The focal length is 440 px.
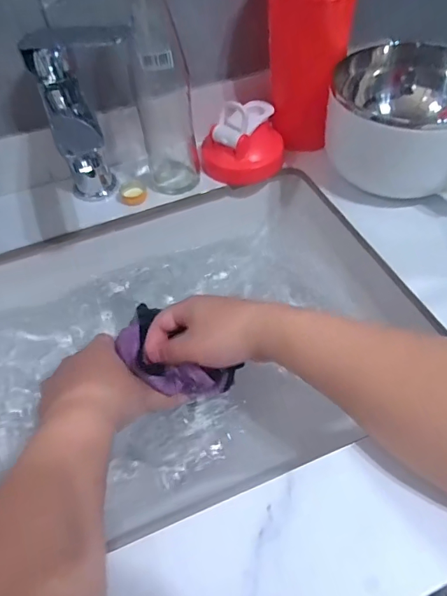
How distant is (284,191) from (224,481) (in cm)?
32.9

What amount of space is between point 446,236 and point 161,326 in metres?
0.29

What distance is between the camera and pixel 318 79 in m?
0.45

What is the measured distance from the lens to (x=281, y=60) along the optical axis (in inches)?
17.87

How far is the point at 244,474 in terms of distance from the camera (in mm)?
371

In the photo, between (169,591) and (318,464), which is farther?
(318,464)

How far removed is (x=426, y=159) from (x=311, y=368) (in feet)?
0.75

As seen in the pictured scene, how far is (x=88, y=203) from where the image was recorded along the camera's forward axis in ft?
1.59

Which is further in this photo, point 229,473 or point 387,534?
point 229,473

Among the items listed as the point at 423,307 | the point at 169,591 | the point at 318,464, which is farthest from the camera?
the point at 423,307

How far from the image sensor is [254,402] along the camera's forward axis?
1.487 feet

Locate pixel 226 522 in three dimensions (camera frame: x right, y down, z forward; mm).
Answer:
(2, 142, 281)

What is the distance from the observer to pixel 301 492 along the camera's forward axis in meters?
0.29

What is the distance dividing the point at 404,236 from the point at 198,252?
0.24 meters

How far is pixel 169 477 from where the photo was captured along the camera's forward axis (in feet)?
1.29

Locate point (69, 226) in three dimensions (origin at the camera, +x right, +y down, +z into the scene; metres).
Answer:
(-0.160, -0.075, 0.464)

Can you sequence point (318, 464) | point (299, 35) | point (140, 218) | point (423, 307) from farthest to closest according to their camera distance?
point (140, 218) → point (299, 35) → point (423, 307) → point (318, 464)

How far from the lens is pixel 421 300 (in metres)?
0.38

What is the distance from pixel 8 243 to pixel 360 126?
0.36m

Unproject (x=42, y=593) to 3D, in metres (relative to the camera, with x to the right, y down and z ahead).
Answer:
(-0.087, 0.142, 0.214)

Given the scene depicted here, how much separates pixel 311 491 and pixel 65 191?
39.8cm

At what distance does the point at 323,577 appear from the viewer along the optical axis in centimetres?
25.9

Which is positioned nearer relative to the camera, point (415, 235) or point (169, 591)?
point (169, 591)
